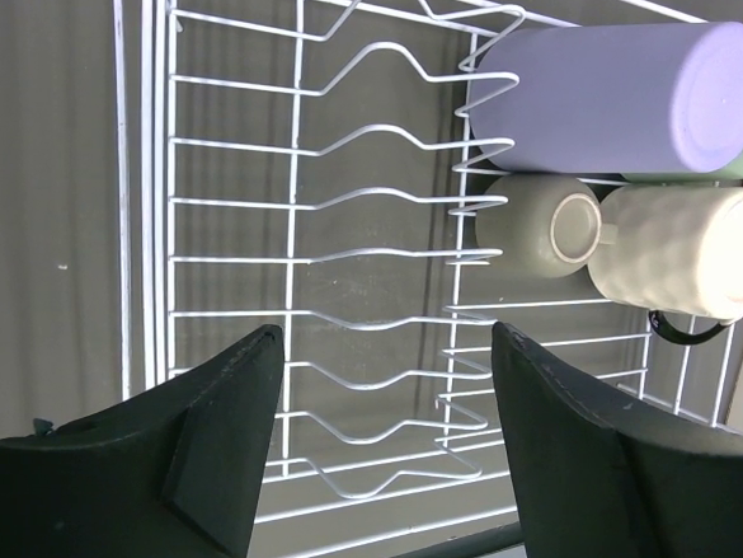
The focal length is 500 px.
Left/right direction to push the cream mug located at (687, 252) to the olive-tan mug located at (535, 226): left.
The way the cream mug located at (687, 252) must go, vertically in the frame, to land at the tumbler located at (605, 99) is up.
The sideways direction that takes the gripper toward the tumbler located at (605, 99) is right.
